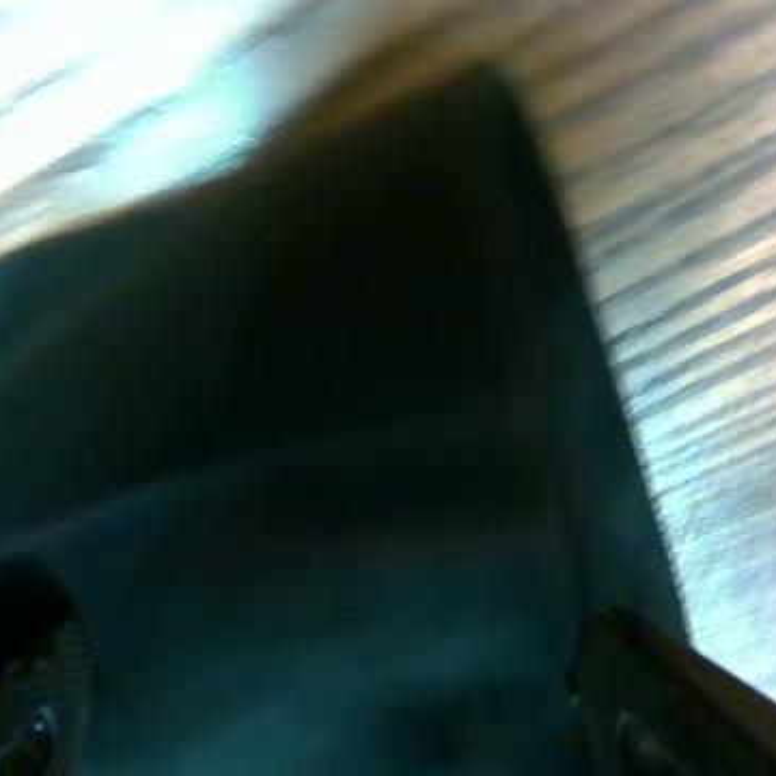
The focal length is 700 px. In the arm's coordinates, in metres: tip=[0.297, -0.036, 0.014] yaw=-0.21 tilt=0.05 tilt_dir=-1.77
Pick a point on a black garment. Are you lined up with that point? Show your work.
Black garment: at (251, 412)
Spot straight below the gripper: (334, 548)
Offset right in the image: about -0.012 m
Offset up in the image: about 0.024 m
Image right, in the arm's axes = (cos(yaw), sin(yaw)) = (cos(-0.21), sin(-0.21)) = (0.978, -0.208)
Image up, in the arm's axes = (-sin(yaw), cos(yaw)) = (0.208, 0.978)
Move = offset right * image right + offset up * image up = -0.012 * (0.978, -0.208) + 0.024 * (0.208, 0.978) = (-0.007, 0.026) m
Goal = tip + move = (0.297, -0.036) + (-0.007, 0.026) = (0.290, -0.010) m
Length of the move = sqrt((-0.007)^2 + 0.026^2) = 0.027 m
Lined up (within 0.02 m)? 0.027 >= 0.02, so no
